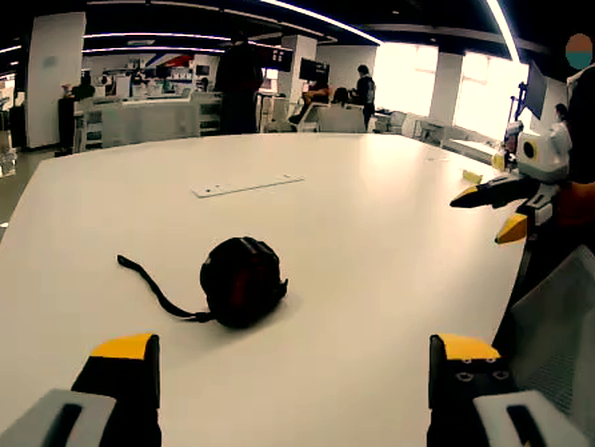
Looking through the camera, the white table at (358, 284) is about 382 mm away.
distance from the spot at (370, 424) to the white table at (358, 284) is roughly 208 mm
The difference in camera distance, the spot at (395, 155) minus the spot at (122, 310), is 1009 mm.
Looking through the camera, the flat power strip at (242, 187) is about 652 mm away.
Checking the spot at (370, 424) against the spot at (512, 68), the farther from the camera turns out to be the spot at (512, 68).
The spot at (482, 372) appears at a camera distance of 71 mm.
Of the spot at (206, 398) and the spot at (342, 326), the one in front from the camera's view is the spot at (206, 398).
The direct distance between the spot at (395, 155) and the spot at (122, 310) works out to 1293 mm.
